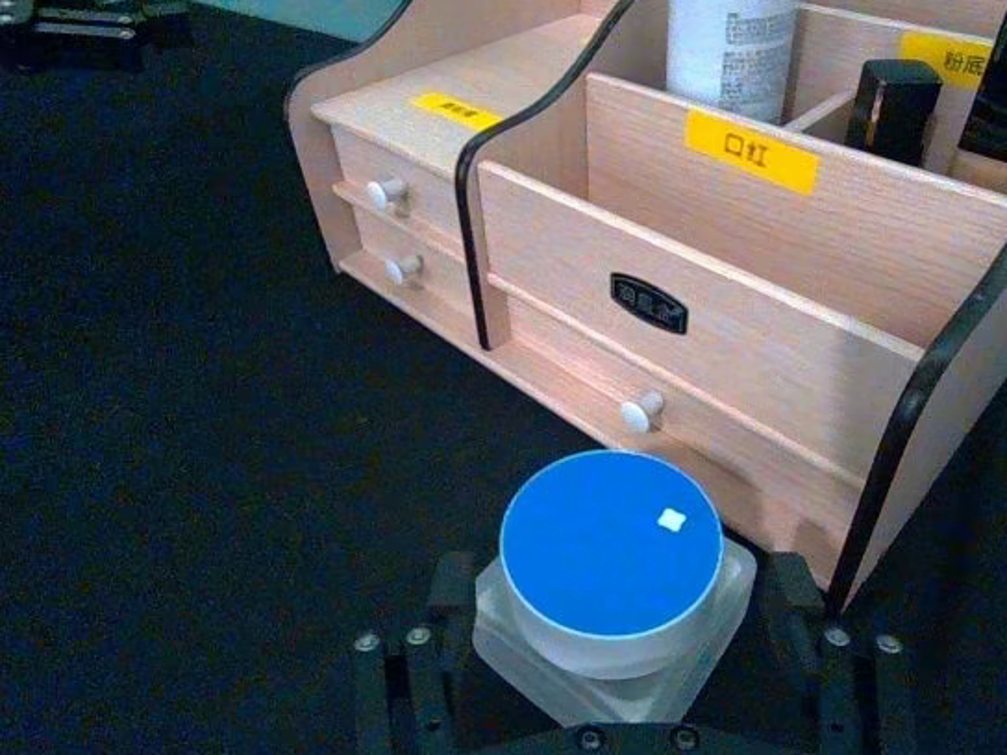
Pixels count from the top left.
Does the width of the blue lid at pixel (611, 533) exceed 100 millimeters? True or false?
false

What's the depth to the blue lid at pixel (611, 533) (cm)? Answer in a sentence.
The distance between the lens and the blue lid at pixel (611, 533) is 17.5 centimeters.

